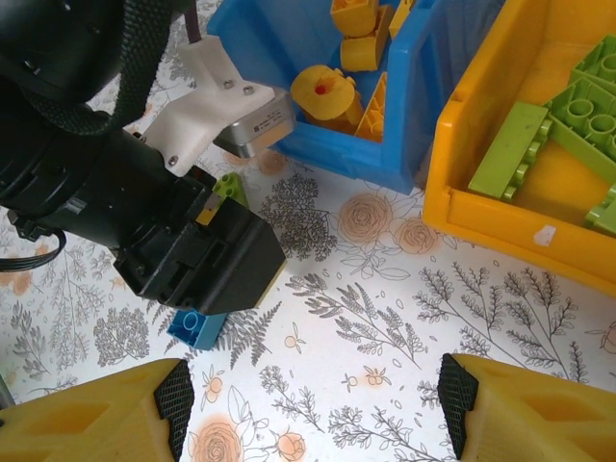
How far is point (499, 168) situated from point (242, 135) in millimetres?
148

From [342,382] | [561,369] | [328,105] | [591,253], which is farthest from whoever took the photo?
[328,105]

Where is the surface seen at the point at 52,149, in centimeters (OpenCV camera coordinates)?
(-10.0, -3.1, 14.3)

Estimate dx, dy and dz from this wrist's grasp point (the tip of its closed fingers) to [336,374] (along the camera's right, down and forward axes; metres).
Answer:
(0.016, 0.059, 0.152)

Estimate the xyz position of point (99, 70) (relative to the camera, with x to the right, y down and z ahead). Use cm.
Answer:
(-7.1, -5.4, 12.5)

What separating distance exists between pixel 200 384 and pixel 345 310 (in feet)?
0.411

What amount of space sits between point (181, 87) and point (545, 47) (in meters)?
0.362

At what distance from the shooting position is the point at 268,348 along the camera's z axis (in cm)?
27.1

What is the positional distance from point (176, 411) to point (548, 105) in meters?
0.258

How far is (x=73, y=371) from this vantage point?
339 mm

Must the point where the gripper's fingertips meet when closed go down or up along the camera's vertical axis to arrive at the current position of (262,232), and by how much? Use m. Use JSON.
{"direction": "up", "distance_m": 0.035}

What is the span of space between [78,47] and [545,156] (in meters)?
0.255

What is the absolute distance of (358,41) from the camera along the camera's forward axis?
0.311 metres

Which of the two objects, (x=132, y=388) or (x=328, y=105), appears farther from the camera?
(x=328, y=105)

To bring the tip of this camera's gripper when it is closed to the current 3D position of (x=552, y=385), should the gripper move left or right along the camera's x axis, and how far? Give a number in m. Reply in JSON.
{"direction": "right", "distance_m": 0.045}

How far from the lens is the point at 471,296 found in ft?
0.754

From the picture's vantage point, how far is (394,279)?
253 millimetres

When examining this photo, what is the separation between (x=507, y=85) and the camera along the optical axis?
0.235 meters

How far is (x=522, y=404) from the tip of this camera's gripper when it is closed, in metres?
0.046

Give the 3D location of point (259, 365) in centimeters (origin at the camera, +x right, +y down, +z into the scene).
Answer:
(-3.7, 9.6, 26.9)

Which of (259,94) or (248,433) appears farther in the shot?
(248,433)

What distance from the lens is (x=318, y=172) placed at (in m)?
0.311

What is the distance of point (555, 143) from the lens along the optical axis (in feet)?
0.784

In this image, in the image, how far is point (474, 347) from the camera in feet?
0.718

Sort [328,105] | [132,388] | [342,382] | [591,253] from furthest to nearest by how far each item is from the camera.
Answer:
[328,105], [342,382], [591,253], [132,388]

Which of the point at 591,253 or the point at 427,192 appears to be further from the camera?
the point at 427,192

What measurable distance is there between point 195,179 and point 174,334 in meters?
0.144
